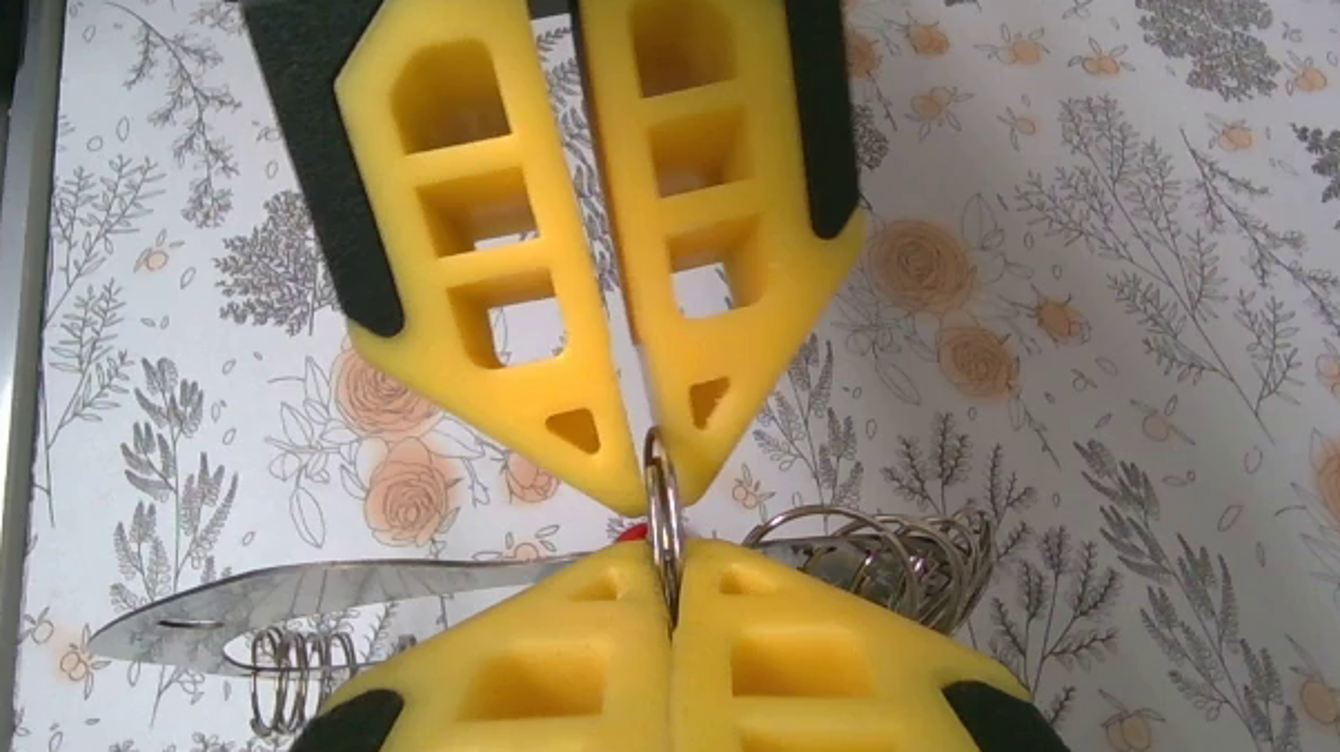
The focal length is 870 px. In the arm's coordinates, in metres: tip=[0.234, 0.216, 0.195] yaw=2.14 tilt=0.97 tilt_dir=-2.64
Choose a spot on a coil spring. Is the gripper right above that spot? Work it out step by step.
Coil spring: at (297, 673)
Spot straight below the gripper: (609, 696)
Offset right in the picture ≈ -0.090 m
Offset up in the picture ≈ 0.006 m
Picture right, in the arm's axes = (cos(yaw), sin(yaw)) = (cos(2.14), sin(2.14)) = (-0.539, 0.842)
Picture up, in the arm's axes = (-sin(yaw), cos(yaw)) = (-0.842, -0.539)
Move = offset right × picture right + offset up × picture up = -0.090 × (-0.539, 0.842) + 0.006 × (-0.842, -0.539) = (0.043, -0.079) m
Goal = tip + move = (0.234, 0.216) + (0.043, -0.079) = (0.277, 0.137) m
Length of the move = √(0.043² + (-0.079)²) = 0.090 m
Lined up (within 0.02 m)? 0.090 ≥ 0.02, so no
